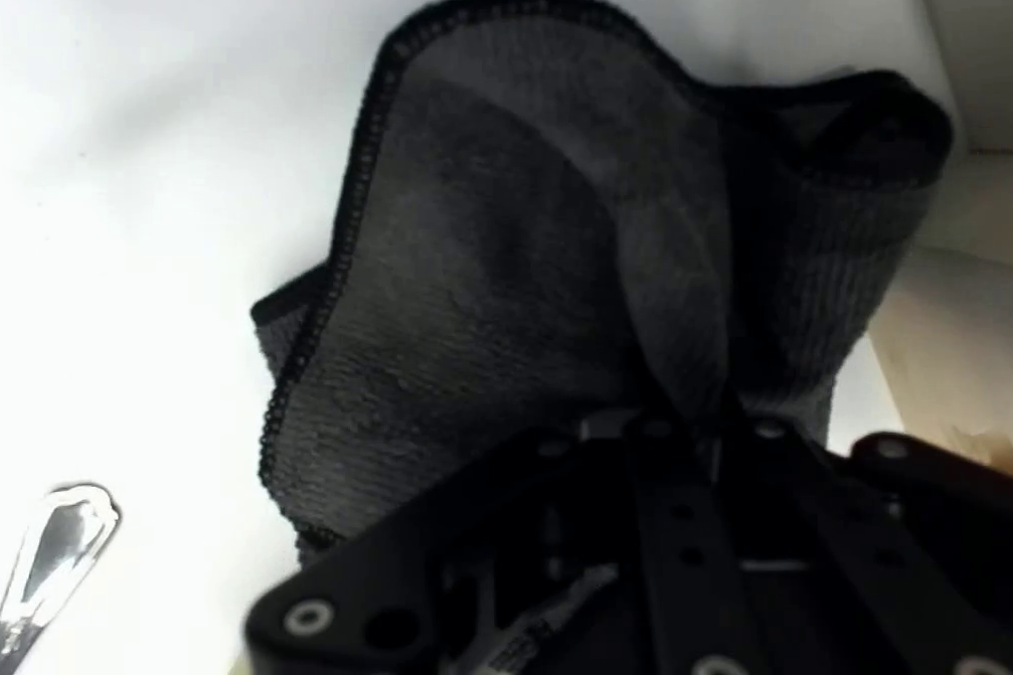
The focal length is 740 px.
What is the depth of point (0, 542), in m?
0.21
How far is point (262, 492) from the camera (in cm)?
21.3
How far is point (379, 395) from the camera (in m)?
0.14
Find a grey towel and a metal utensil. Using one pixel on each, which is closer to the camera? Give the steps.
Grey towel: pixel (486, 283), depth ≈ 13.6 cm
Metal utensil: pixel (48, 574), depth ≈ 21.1 cm
Depths: 13.6 < 21.1
Closer to the camera: grey towel
